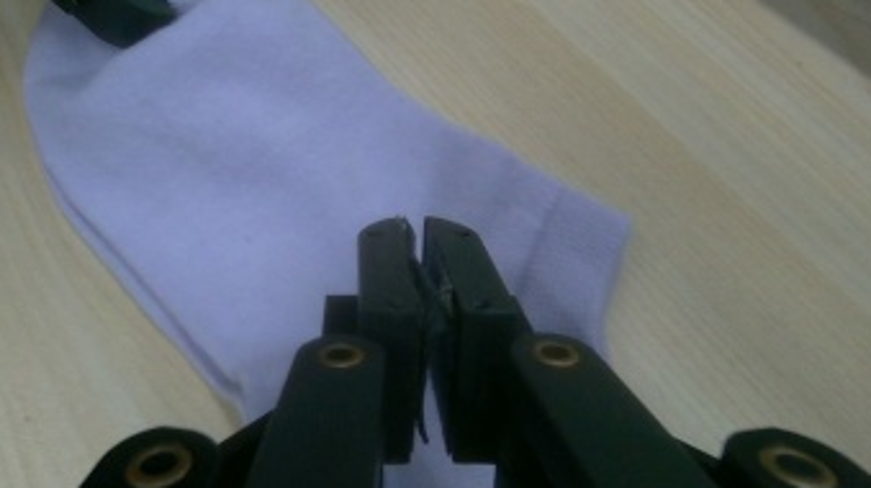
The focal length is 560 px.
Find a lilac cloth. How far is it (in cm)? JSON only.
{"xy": [232, 142], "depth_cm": 13.2}
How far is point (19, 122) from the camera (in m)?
0.157
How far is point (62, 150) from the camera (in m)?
0.146
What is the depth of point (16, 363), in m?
0.129
